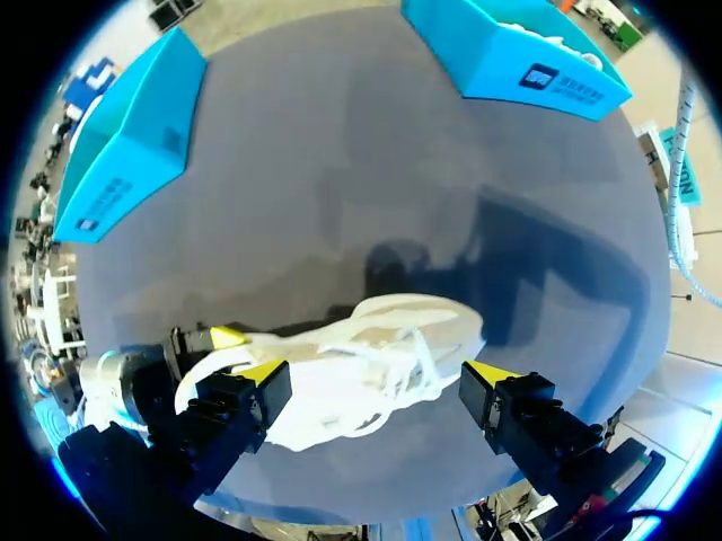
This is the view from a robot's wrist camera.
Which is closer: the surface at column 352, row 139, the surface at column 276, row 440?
The surface at column 276, row 440.
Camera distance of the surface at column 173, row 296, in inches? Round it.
9 in.
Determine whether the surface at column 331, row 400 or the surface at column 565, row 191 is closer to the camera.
The surface at column 331, row 400.
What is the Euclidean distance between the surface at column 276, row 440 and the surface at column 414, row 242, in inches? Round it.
9 in.
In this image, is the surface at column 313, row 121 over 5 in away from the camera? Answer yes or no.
Yes.
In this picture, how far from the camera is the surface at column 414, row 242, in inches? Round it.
10 in.
